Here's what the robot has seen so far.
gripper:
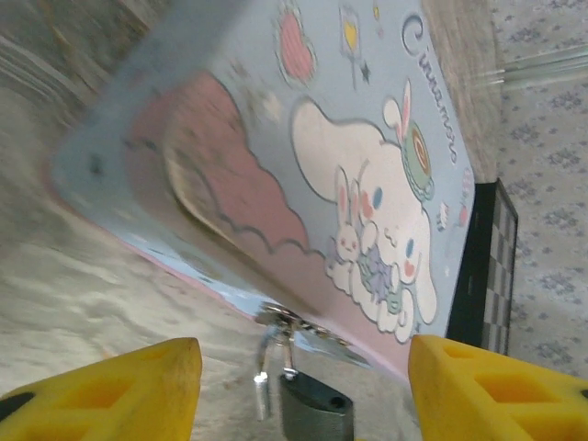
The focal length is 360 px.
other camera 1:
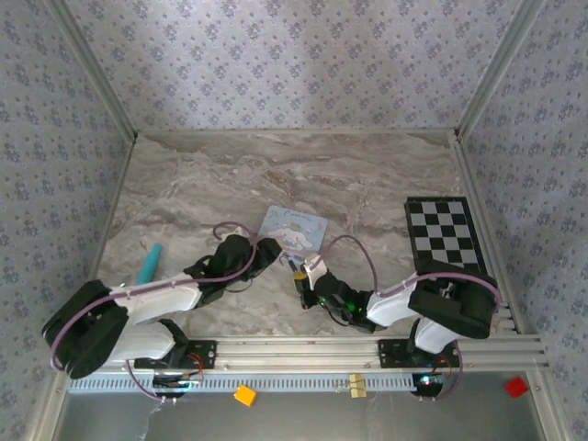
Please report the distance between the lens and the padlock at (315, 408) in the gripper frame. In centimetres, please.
approx. 12.5 cm
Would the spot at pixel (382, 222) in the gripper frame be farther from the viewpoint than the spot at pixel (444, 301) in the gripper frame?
no
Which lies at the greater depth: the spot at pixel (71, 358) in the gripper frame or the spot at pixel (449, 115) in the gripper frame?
the spot at pixel (449, 115) in the gripper frame
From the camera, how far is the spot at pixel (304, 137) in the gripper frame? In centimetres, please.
approx. 9.2 cm
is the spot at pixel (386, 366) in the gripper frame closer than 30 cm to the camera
yes
